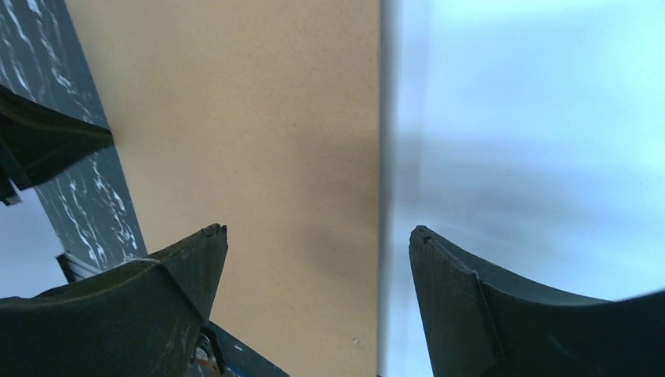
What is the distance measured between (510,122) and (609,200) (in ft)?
0.169

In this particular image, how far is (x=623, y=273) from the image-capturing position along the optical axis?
148mm

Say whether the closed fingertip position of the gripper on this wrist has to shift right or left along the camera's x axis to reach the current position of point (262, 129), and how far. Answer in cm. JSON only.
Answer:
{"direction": "left", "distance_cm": 3.6}

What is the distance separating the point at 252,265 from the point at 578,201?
228 mm

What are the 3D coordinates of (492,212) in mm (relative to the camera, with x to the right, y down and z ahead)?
(79, 10, 168)

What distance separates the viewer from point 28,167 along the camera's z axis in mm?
286

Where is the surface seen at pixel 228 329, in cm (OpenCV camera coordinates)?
(-11.0, 14.4, 35.6)

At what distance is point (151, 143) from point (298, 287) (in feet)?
0.580

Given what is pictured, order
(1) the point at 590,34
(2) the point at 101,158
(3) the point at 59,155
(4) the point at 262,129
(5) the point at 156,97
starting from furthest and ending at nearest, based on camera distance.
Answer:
(2) the point at 101,158
(3) the point at 59,155
(5) the point at 156,97
(4) the point at 262,129
(1) the point at 590,34

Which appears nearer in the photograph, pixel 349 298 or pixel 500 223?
pixel 500 223

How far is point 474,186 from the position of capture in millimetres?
168

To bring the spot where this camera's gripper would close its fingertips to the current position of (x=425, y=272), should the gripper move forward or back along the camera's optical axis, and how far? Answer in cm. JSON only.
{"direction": "back", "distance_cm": 2.5}

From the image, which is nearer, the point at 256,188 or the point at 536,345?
the point at 536,345

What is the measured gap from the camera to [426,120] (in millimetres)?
167

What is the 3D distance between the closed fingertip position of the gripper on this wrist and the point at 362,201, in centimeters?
5.7

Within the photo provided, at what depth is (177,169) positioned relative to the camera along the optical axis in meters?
0.281

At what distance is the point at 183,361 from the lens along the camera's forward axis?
0.106m

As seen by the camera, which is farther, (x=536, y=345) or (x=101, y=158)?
(x=101, y=158)

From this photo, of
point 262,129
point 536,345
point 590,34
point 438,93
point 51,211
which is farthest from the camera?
point 51,211

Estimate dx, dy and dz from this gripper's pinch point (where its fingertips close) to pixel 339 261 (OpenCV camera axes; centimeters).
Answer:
(1.2, 2.9, 7.6)

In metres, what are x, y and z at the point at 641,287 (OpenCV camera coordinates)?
(0.134, 0.042, 0.146)

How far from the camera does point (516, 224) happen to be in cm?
16.4

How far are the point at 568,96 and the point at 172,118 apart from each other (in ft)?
0.828

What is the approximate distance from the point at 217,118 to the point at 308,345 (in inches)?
7.58

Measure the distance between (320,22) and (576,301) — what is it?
160 millimetres

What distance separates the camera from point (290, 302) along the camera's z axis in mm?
272

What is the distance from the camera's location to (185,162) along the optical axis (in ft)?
0.892
